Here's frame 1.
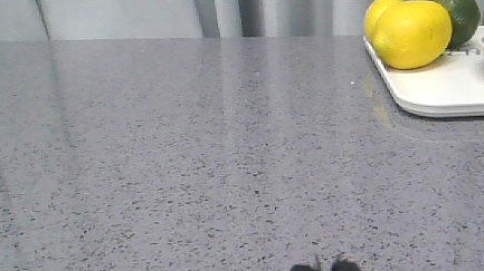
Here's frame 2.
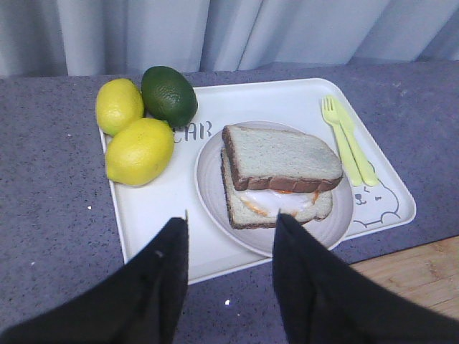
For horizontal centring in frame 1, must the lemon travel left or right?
Left.
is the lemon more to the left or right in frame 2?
Left.
